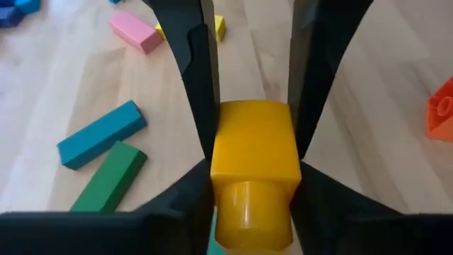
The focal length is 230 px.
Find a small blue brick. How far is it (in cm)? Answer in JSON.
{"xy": [123, 121], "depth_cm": 19.1}
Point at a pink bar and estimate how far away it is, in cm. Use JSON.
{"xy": [129, 27], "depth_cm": 25.1}
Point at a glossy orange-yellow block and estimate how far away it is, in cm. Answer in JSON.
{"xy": [255, 170], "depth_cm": 7.7}
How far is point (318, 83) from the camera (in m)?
0.08
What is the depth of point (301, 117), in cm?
8.4
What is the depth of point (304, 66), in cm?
7.9
